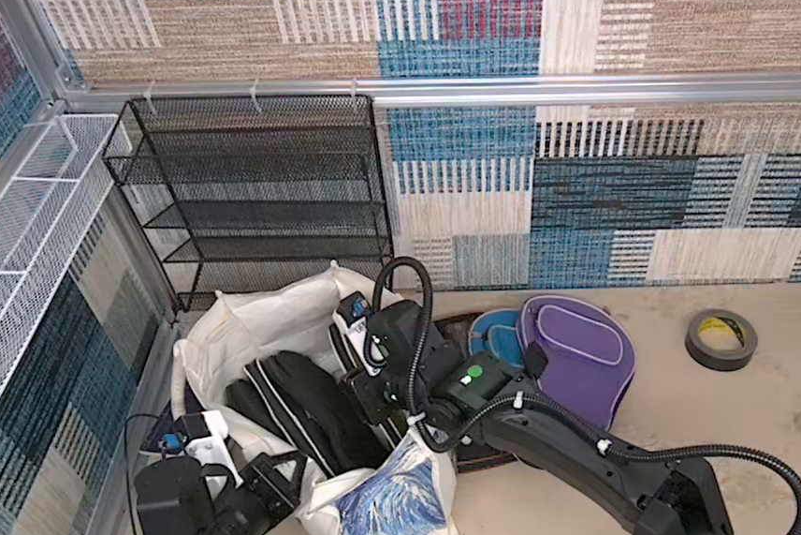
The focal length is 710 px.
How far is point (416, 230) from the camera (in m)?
1.166
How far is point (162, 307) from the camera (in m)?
1.239
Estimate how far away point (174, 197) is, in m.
1.068
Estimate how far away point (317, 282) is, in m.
0.893
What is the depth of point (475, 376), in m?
0.704
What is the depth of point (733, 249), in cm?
121.9
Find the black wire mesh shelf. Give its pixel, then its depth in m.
(221, 188), 1.100 m
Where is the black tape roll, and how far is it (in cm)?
(716, 340), 115.5 cm
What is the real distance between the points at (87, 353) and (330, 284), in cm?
41.3
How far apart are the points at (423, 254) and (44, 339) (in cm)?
56.8
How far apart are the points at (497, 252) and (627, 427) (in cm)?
37.4
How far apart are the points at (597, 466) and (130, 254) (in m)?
0.869
